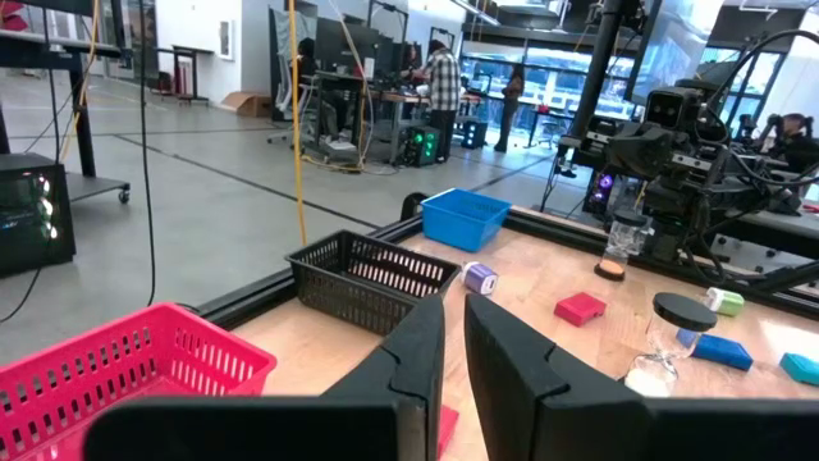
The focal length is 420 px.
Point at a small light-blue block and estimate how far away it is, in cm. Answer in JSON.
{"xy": [800, 366], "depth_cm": 43.5}
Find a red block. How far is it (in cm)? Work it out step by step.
Location: (579, 307)
Opposite edges: (562, 300), (595, 316)
Apparent size = √((595 − 562)² + (316 − 300)²) = 37 px
Actual size ≈ 4.2 cm
Distance = focal length × actual size ÷ apparent size = 420 × 4.2 ÷ 37 = 47.7 cm
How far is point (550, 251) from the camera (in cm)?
69.1
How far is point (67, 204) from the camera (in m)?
1.833
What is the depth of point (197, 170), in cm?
340.2
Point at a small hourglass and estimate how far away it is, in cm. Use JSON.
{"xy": [683, 319], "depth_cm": 31.9}
